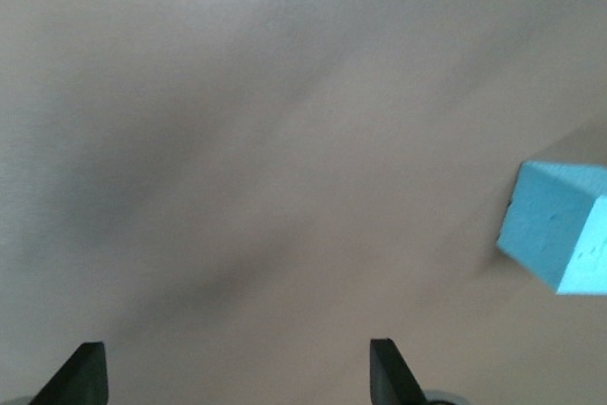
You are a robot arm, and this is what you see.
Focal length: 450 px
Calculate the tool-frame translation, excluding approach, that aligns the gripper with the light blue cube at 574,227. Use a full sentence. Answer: To line the gripper up with the light blue cube at 574,227 in its own frame, it should move 7.1 in to the right and 1.0 in up.
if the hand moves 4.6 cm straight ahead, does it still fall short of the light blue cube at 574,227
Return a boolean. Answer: True
